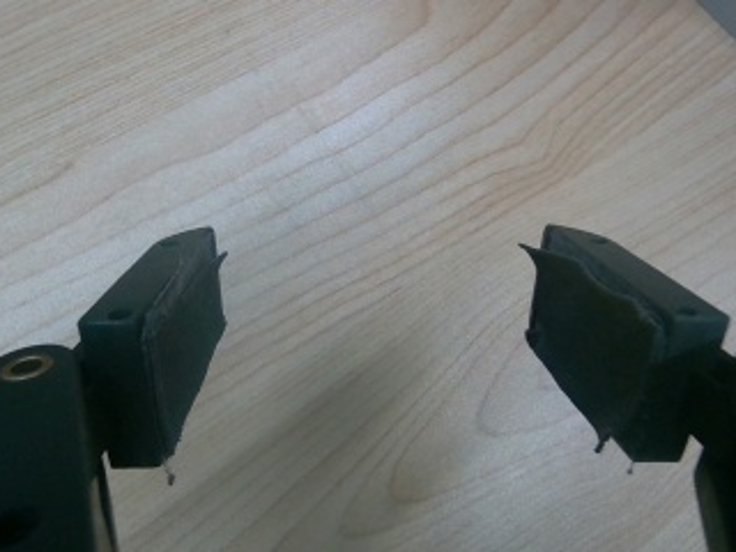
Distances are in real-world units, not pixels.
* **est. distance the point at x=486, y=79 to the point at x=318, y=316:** 3.9 inches.
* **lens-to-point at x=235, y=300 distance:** 5.5 inches.
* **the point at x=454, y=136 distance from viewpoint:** 6.4 inches.
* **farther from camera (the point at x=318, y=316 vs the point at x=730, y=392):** The point at x=318, y=316.
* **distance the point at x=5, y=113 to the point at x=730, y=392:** 7.5 inches.
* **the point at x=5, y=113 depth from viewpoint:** 5.8 inches.
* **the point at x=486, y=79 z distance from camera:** 6.7 inches.
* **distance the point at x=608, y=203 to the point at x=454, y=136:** 2.1 inches.
